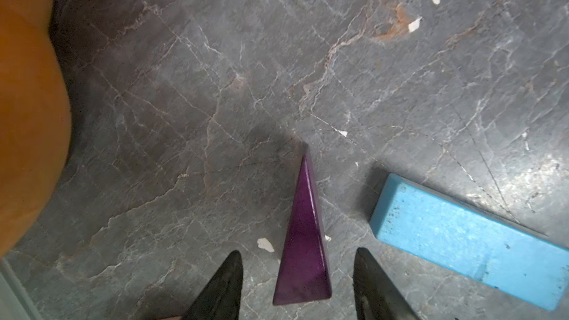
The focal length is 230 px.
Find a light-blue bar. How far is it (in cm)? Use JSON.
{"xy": [420, 222], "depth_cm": 10.5}
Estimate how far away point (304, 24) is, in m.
0.11
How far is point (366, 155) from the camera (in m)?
0.12
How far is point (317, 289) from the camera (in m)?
0.10
